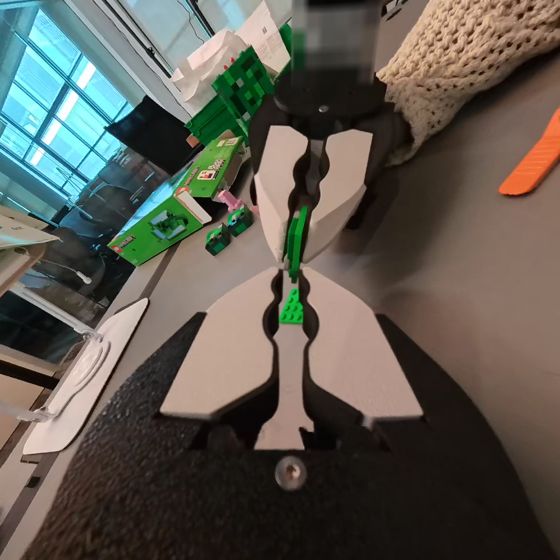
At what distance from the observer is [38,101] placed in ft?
13.69

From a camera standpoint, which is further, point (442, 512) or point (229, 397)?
point (229, 397)

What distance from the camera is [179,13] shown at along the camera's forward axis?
11.172ft

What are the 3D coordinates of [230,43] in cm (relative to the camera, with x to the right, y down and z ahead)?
(-9.4, -45.7, 53.3)

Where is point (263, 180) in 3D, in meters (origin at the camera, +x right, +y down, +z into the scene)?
(-0.009, -0.057, 0.155)

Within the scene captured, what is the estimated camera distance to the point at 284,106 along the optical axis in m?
0.17

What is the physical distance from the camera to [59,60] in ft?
12.26

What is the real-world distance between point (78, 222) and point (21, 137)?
274.7 centimetres

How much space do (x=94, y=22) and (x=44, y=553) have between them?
4967 mm

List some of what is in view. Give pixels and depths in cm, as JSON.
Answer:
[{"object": "loose bright green studded plate", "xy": [292, 309], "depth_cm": 20.9}, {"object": "orange brick separator", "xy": [549, 144], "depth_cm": 15.4}, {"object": "assembly", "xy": [296, 240], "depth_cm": 13.0}, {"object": "green set box", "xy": [174, 209], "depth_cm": 49.6}, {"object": "built green model", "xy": [242, 80], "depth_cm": 35.2}, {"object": "grey table", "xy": [450, 315], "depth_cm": 13.6}]

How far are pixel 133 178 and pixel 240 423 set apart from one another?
4482mm

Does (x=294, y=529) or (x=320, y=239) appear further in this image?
(x=320, y=239)

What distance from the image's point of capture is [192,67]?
0.58 m

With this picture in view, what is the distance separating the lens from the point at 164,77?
3.85m

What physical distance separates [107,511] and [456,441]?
0.226 ft

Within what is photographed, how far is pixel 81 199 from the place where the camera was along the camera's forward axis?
11.894ft

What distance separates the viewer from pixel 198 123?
712 millimetres

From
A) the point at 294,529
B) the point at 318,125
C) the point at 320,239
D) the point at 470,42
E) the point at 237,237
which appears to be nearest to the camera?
the point at 294,529
